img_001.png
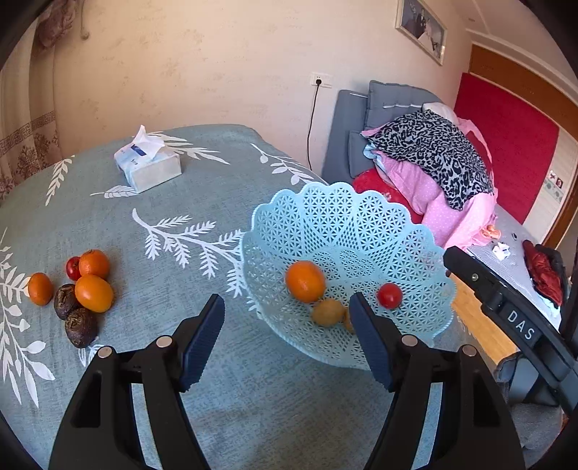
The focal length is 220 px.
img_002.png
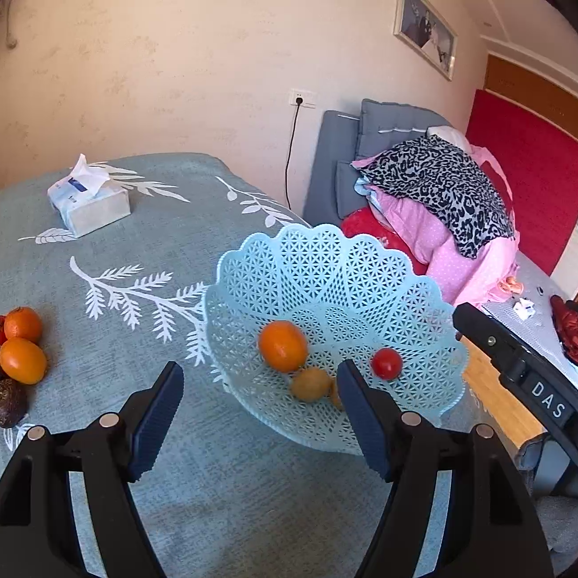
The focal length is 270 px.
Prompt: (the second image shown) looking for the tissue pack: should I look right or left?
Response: left

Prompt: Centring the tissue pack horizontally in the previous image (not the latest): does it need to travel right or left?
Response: right

